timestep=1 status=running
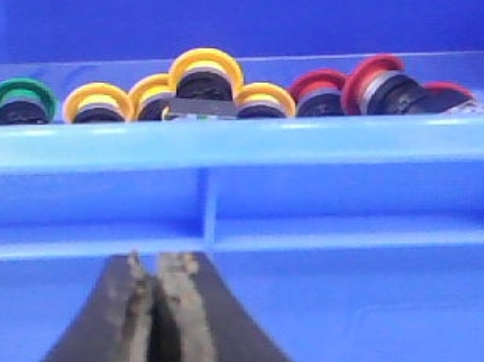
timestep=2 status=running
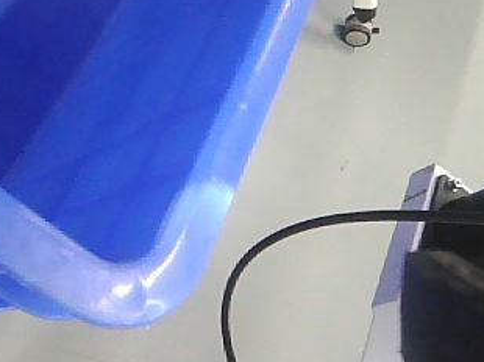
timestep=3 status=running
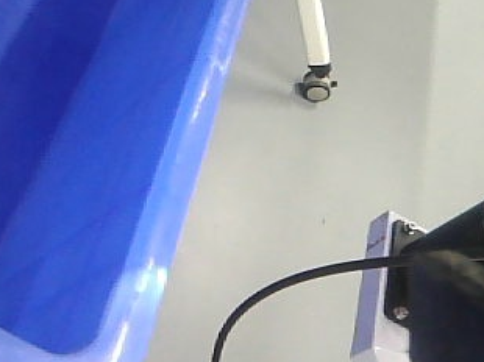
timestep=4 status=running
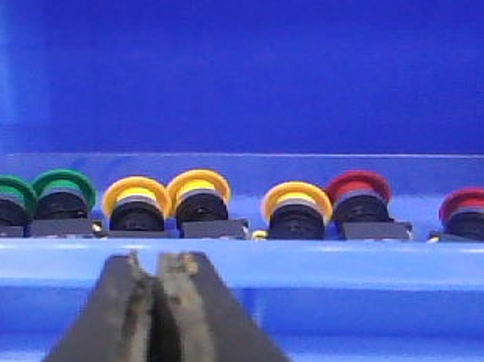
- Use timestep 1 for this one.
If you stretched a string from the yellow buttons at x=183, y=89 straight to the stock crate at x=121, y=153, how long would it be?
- 23.3 centimeters
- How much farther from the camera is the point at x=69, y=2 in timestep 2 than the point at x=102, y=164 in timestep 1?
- 23.1 centimeters
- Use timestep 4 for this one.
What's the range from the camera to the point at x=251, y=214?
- 46.3 centimeters
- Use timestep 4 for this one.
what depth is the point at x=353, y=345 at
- 19.5 centimeters
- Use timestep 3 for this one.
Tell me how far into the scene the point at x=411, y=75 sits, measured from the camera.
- 199.4 centimeters
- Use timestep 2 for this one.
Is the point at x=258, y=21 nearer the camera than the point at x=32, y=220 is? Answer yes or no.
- no
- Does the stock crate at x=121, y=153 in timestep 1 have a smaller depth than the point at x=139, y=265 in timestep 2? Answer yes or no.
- yes
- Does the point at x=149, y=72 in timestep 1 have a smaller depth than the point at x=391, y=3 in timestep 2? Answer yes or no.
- yes
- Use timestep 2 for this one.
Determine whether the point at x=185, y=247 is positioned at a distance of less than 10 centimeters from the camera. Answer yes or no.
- no
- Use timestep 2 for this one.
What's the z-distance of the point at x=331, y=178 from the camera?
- 156.9 centimeters
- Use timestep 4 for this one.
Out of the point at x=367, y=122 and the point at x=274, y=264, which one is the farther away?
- the point at x=367, y=122
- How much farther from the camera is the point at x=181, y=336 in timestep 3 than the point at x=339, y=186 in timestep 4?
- 87.8 centimeters
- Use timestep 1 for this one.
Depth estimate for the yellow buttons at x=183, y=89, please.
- 39.1 centimeters
